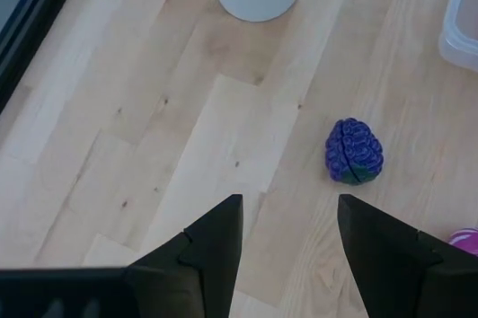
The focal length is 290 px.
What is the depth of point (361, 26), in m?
0.305
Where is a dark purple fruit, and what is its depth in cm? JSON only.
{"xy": [354, 152], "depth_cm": 23.5}
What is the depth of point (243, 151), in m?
0.288
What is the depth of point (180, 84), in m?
0.306
